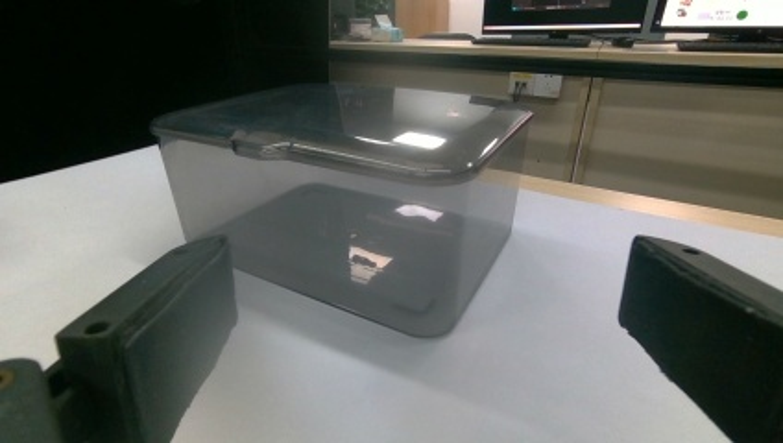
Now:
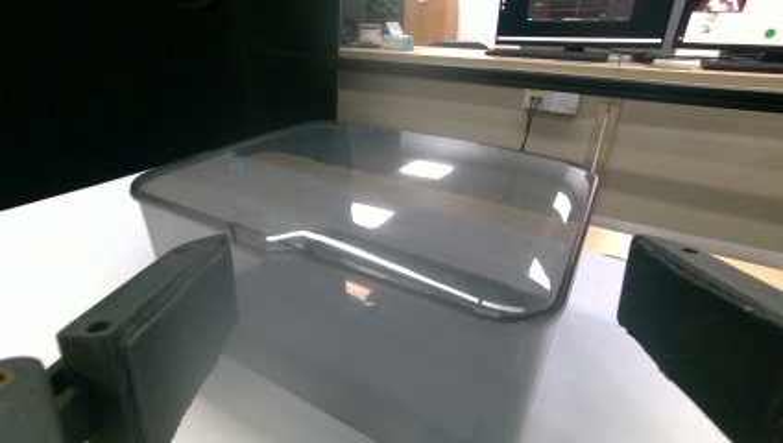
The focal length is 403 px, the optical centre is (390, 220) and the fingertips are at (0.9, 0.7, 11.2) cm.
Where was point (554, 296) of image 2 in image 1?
[475, 161]
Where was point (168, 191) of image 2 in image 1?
[179, 123]
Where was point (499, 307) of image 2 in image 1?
[433, 171]
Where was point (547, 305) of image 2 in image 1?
[468, 166]
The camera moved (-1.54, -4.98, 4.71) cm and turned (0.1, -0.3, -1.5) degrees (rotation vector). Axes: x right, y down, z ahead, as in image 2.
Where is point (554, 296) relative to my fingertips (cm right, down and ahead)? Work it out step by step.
In image 1: (475, 161)
Lens distortion: small
Corrected for the turn = (475, 161) rotated by (-0.1, 0.3, 1.5) degrees = (479, 164)
Shift in y = 164 - 296 = -132 px
Pixels from centre = 164 - 220 = -56 px
Depth = (focal length * move down - pixels from centre * move ahead) / shift = (403 * (-4.98) - (-56) * 4.71) / (-132) = (-2006.94 - (-263.76)) / (-132) = -1743.18 / (-132) = 13.2 cm
Right of the camera = (x - centre x) * depth / focal length = (554 - 390) * 13.2 / 403 = 5.4 cm
Down from the camera = (y - centre y) * depth / focal length = (296 - 220) * 13.2 / 403 = 2.5 cm
Offset = (right, down, depth) - fingertips = (5.4, 2.5, 13.2) - (0.9, 0.7, 11.2) = (4.5, 1.8, 2.0) cm
Between the fingers? no
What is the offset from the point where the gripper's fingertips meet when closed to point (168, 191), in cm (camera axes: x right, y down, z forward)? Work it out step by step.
In image 1: (179, 123)
Lens distortion: small
Corrected for the turn = (179, 123) rotated by (-0.1, 0.3, 1.5) degrees = (184, 119)
Shift in y = 119 - 191 = -72 px
Pixels from centre = 119 - 220 = -101 px
Depth = (focal length * move down - pixels from centre * move ahead) / shift = (403 * (-4.98) - (-101) * 4.71) / (-72) = (-2006.94 - (-475.71)) / (-72) = -1531.23 / (-72) = 21.3 cm
Right of the camera = (x - centre x) * depth / focal length = (168 - 390) * 21.3 / 403 = -11.7 cm
Down from the camera = (y - centre y) * depth / focal length = (191 - 220) * 21.3 / 403 = -1.5 cm
Offset = (right, down, depth) - fingertips = (-11.7, -1.5, 21.3) - (0.9, 0.7, 11.2) = (-12.6, -2.2, 10.1) cm
Between the fingers? no
